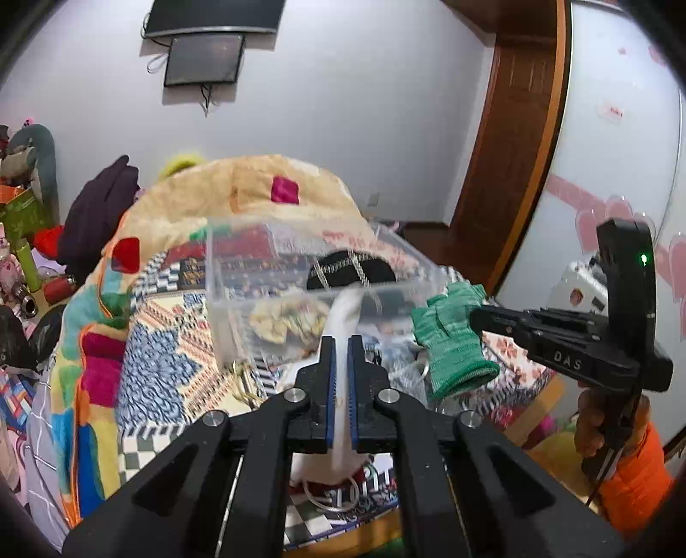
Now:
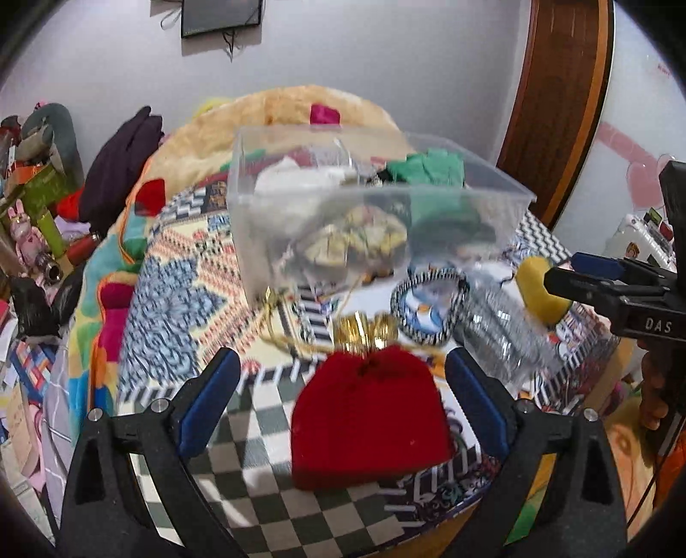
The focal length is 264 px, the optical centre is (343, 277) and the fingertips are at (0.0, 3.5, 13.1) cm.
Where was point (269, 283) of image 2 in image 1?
[234, 356]
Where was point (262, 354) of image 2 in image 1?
[230, 406]
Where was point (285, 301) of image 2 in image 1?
[245, 369]
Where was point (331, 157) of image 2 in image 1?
[286, 236]
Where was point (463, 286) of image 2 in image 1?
[377, 360]
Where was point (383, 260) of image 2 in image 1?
[315, 340]
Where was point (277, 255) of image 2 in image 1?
[239, 335]
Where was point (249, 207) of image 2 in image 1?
[222, 308]
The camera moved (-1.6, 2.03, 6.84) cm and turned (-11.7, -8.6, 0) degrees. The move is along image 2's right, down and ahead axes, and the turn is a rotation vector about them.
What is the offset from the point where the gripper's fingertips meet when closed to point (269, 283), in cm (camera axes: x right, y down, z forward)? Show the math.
Same point in image 1: (234, 356)
Lens distortion: too large to triangulate
Depth by eye ≈ 16.5 cm
Right of the camera = (x - centre x) * depth / focal length = (269 - 343) * 16.5 / 264 = -4.6 cm
Down from the camera = (y - centre y) * depth / focal length = (283 - 277) * 16.5 / 264 = 0.4 cm
From the fingertips = (right, down, depth) - fingertips = (-4.6, 0.4, 16.5) - (0.0, 3.5, 13.1) = (-4.6, -3.1, 3.4) cm
Between the fingers? no
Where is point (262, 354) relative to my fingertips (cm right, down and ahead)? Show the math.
Same point in image 1: (230, 406)
Lens distortion: too large to triangulate
Depth by eye ≈ 14.2 cm
Right of the camera ≈ -4.7 cm
Down from the camera ≈ 4.4 cm
From the fingertips = (right, down, depth) - fingertips = (-4.7, 4.4, 14.2) - (0.0, 3.5, 13.1) = (-4.7, 0.9, 1.1) cm
Between the fingers? maybe
